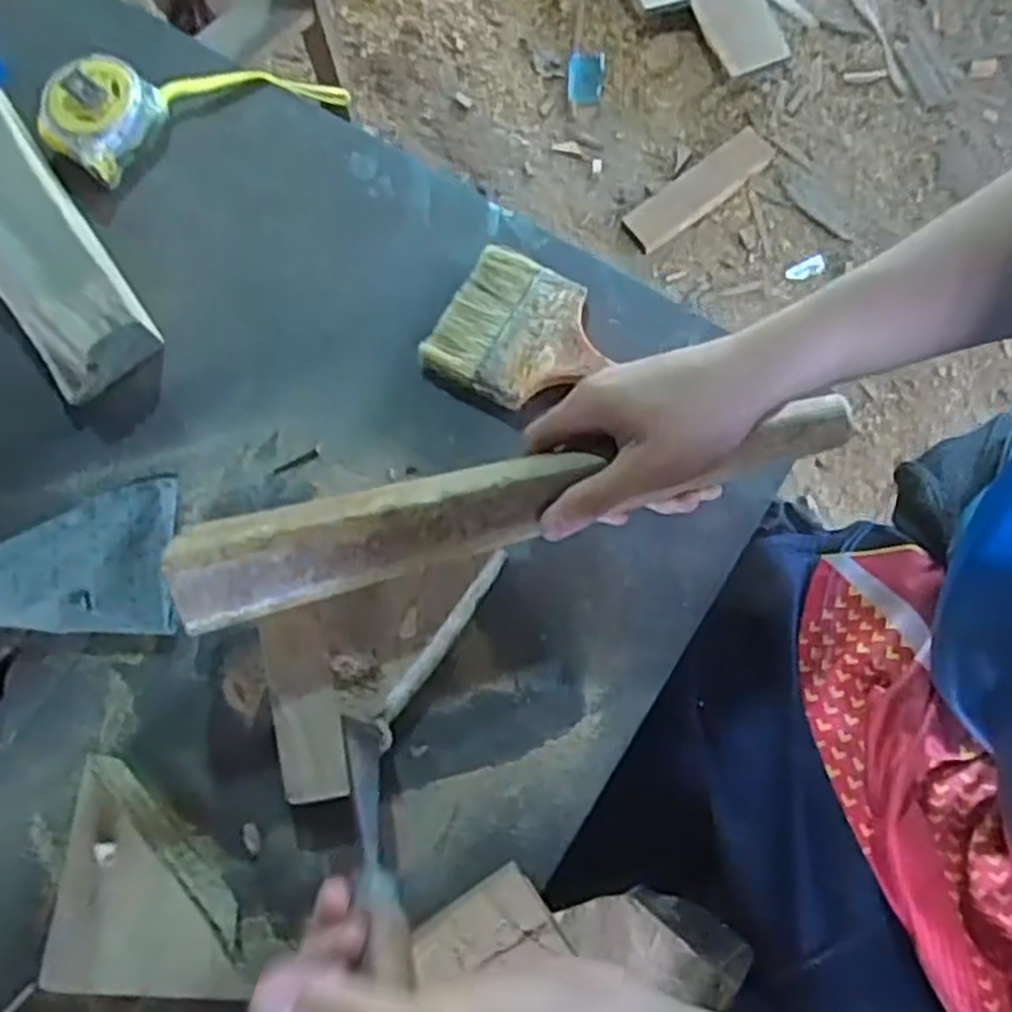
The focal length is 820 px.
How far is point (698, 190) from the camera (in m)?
1.43
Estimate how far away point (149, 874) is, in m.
0.41
